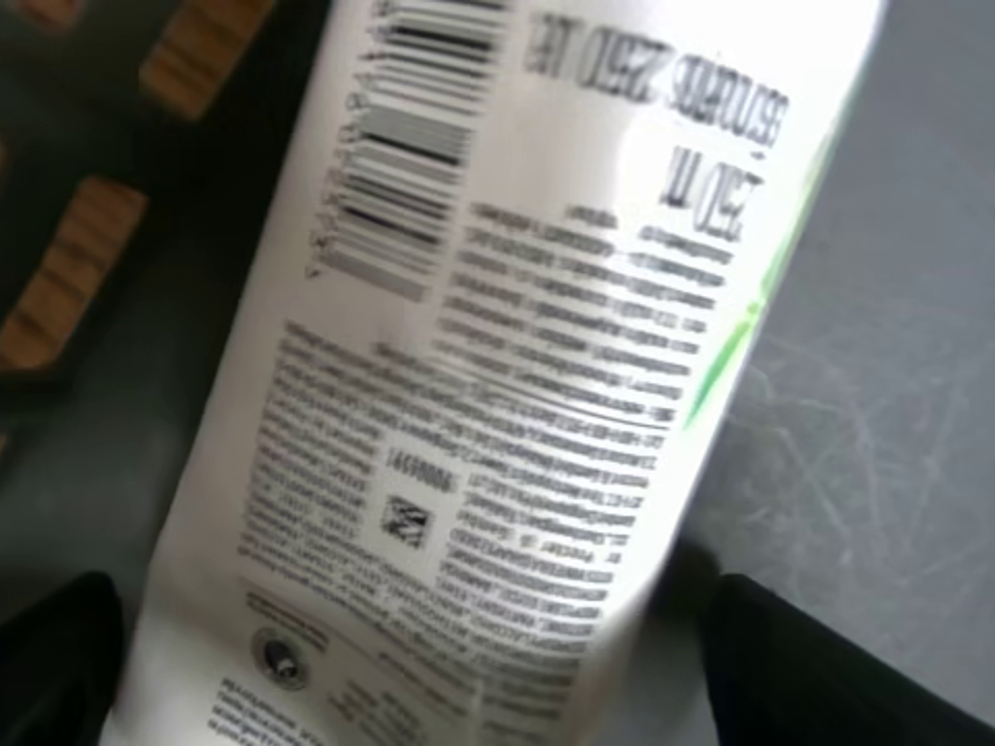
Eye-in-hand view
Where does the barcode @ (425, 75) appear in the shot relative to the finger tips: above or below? above
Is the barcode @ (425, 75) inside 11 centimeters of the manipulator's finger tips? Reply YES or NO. YES
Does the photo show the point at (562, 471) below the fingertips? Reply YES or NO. NO
